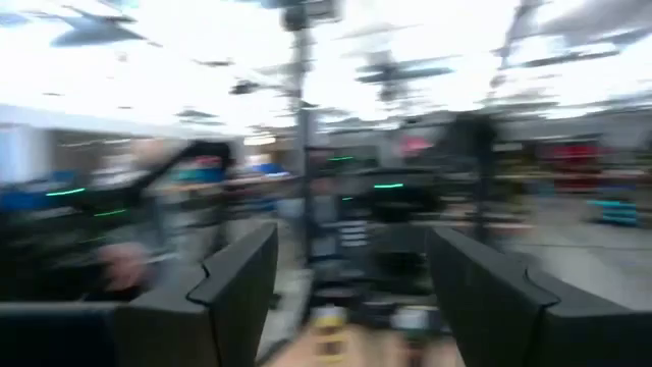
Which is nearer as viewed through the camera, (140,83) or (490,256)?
(490,256)

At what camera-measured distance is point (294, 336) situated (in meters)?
0.661

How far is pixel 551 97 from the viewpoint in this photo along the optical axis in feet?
13.993

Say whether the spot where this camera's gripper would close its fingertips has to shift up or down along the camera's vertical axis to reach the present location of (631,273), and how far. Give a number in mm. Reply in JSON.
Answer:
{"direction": "down", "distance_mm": 884}

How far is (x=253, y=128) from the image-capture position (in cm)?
479.6

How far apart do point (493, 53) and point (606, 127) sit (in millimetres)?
2330

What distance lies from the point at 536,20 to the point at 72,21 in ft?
16.357

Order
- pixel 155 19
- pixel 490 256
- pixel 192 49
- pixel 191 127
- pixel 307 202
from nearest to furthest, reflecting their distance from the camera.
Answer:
pixel 490 256, pixel 307 202, pixel 155 19, pixel 192 49, pixel 191 127

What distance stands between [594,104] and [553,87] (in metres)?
0.722

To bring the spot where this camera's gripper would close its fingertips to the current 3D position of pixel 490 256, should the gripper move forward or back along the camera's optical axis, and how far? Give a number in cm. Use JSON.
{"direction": "back", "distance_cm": 2.9}

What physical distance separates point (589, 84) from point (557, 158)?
1.203m

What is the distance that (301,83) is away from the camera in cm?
439.3

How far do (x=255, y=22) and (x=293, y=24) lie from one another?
427 mm

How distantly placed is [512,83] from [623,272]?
2.385 meters

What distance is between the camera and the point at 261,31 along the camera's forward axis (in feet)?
12.269

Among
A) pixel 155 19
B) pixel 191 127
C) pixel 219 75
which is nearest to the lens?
pixel 155 19

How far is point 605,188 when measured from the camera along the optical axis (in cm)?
477.7

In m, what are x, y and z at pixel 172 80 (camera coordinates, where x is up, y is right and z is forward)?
(1.327, -1.997, 4.334)

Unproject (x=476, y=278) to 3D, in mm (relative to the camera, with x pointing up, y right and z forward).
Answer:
(-23, 36, 78)

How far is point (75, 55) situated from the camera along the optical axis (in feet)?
12.841

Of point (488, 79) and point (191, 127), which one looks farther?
point (191, 127)

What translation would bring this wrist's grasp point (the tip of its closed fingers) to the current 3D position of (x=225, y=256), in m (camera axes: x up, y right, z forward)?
(0.001, -0.034, -0.032)

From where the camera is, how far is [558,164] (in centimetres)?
488.7

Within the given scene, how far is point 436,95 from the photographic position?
14.123ft

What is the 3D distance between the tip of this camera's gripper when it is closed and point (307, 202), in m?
0.621

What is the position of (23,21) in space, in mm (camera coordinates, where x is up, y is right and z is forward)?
(1698, -3213, 3524)

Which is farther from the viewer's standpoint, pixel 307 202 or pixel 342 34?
pixel 342 34
